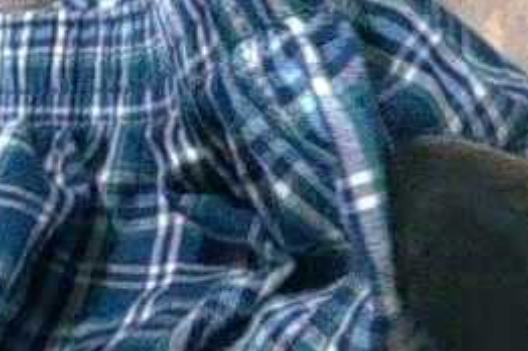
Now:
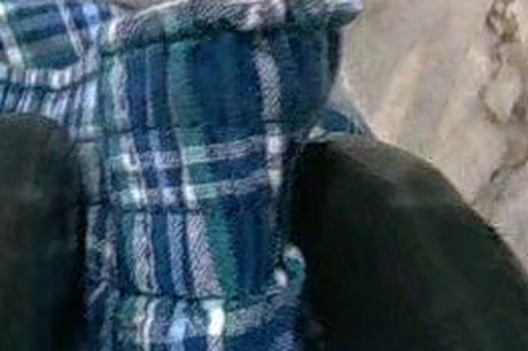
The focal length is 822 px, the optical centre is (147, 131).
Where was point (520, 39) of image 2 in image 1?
out of view
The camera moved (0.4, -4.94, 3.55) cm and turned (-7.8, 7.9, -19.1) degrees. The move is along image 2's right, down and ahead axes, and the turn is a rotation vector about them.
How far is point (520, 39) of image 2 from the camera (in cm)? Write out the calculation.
In image 1: out of view, so can't triangulate
Depth by eye: about 91.5 cm
